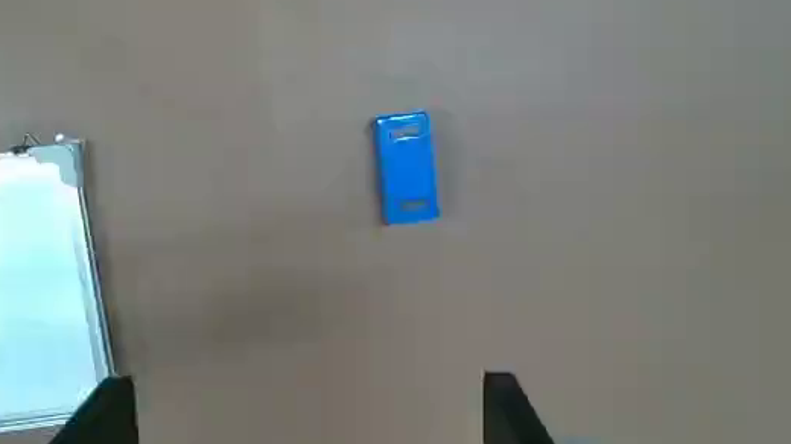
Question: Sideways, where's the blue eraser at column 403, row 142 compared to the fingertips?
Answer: Right 6.2 centimetres.

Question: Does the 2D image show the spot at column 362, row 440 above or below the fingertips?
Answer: Below.

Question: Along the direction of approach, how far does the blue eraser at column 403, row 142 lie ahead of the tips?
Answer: Approx. 43.0 centimetres.

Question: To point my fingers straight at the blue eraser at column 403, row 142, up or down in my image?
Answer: Up.

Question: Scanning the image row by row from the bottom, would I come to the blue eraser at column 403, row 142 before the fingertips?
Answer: No.

